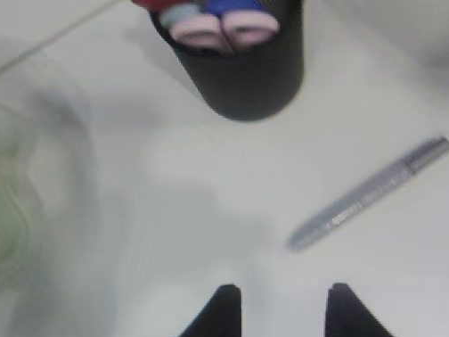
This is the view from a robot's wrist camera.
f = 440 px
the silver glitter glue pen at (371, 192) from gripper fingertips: 7.7 inches
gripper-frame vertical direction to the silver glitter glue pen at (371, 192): down
